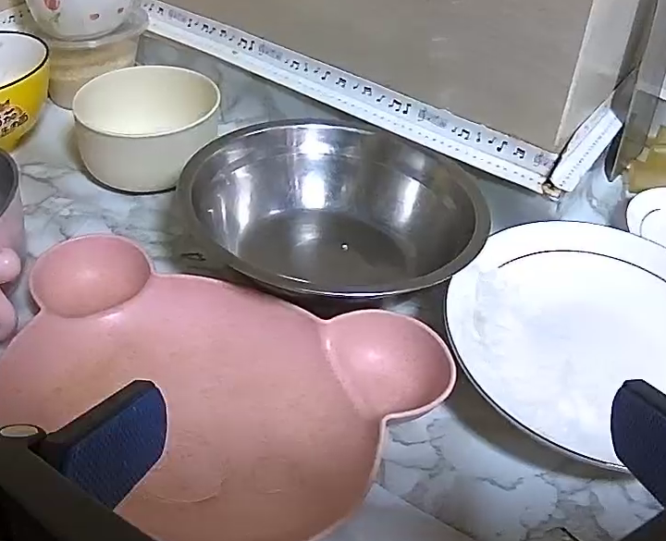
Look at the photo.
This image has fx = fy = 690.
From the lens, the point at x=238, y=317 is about 14.9 inches away.
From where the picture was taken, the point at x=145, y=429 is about 5.1 inches away.
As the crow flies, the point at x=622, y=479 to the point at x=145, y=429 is 11.6 inches.
